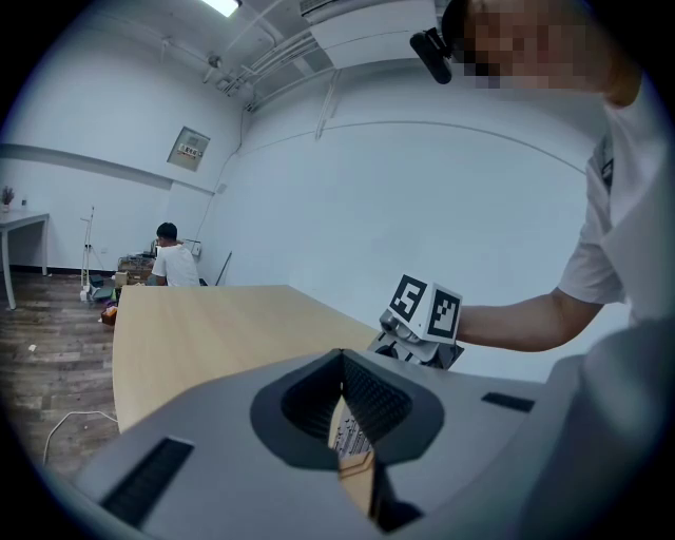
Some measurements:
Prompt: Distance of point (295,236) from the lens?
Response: 124.8 centimeters.

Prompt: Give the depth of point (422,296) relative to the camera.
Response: 17.8 centimeters.

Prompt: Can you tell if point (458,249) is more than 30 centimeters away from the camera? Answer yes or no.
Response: Yes.

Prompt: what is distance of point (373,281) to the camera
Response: 94.2 centimeters.

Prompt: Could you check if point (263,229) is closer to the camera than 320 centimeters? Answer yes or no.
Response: Yes.

